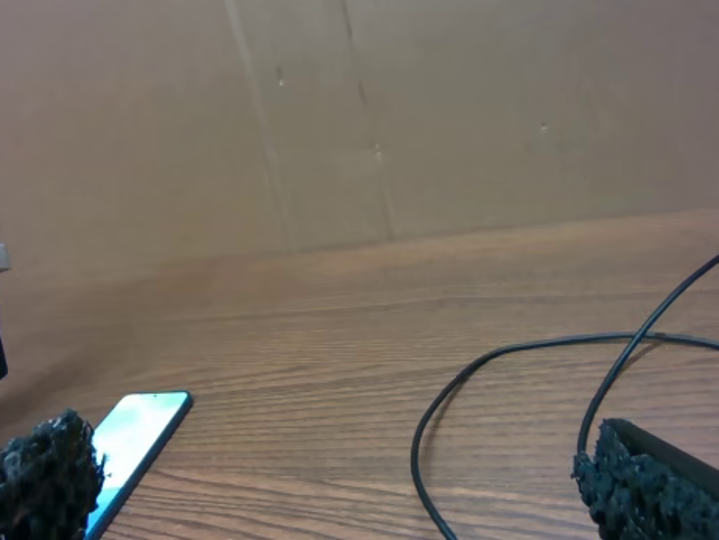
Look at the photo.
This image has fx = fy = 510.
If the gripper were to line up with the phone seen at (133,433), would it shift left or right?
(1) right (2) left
(2)
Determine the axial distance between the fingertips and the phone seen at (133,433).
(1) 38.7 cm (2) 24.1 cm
(2)
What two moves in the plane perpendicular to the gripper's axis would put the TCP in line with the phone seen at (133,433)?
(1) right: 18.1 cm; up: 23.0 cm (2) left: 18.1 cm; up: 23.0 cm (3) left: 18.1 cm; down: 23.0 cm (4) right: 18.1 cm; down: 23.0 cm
(3)
